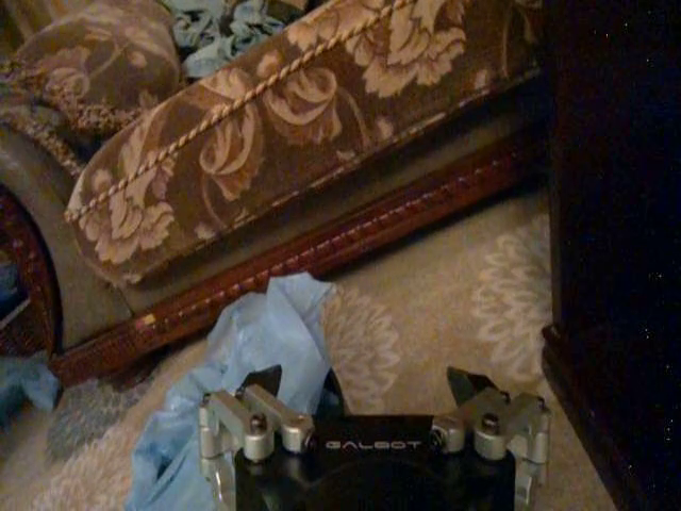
The actual distance between the spot at pixel 461,196 and the spot at pixel 258,192 is close to 18.0in.
Measured from the camera, the spot at pixel 380,109 is 24.9in away.
In the real scene, the spot at pixel 590,366 and the spot at pixel 380,109 are separated by 17.6in, point to point.
Out of the spot at pixel 590,366 and the spot at pixel 214,229, closest to the camera is the spot at pixel 590,366.
The z-distance from the camera to the spot at pixel 258,192 is 26.8in.
Along the optical axis, the spot at pixel 76,184 is offset behind the spot at pixel 552,348 by 8.1in.
